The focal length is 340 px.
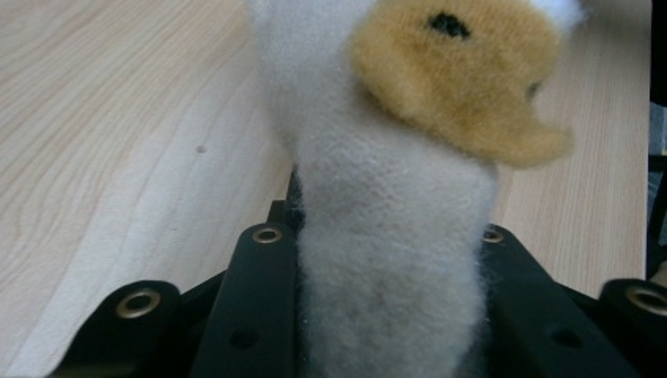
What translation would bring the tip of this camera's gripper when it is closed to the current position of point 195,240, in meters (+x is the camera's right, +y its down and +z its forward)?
(-0.065, 0.027, 0.041)

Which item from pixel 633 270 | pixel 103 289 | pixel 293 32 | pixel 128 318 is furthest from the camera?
pixel 633 270

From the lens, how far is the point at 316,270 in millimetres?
70

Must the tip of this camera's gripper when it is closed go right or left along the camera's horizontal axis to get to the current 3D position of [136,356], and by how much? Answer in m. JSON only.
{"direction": "left", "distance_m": 0.035}

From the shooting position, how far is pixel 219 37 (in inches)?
7.82

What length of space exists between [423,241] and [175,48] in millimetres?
188

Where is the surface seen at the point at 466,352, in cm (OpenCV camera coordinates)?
(2.4, 3.0, 6.3)

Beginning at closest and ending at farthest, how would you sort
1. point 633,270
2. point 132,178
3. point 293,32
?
point 293,32
point 132,178
point 633,270

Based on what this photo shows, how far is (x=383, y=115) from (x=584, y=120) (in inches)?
8.81

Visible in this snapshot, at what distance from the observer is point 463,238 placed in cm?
6.3

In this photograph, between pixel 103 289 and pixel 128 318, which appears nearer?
pixel 128 318

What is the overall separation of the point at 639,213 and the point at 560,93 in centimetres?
8.8

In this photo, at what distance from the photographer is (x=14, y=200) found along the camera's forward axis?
0.142 m

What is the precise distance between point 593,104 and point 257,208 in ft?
0.766

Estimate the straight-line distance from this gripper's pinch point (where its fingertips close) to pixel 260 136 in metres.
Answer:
0.083

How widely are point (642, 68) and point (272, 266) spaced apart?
32.6 cm

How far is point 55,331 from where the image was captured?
12.6cm

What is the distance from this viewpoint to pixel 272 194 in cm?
16.4

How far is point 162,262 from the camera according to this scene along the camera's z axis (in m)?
0.142

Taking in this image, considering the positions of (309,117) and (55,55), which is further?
(55,55)

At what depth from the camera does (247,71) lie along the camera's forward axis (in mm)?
192

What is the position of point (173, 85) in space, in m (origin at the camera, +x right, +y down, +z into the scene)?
(-0.084, -0.054, 0.179)

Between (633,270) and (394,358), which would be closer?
(394,358)

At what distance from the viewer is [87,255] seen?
0.453 feet

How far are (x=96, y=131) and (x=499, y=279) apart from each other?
0.179m

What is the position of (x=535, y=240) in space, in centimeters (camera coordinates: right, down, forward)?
(10.6, 2.7, 17.9)

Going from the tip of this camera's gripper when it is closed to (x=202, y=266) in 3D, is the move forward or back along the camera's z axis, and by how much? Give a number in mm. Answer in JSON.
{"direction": "forward", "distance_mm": 36}
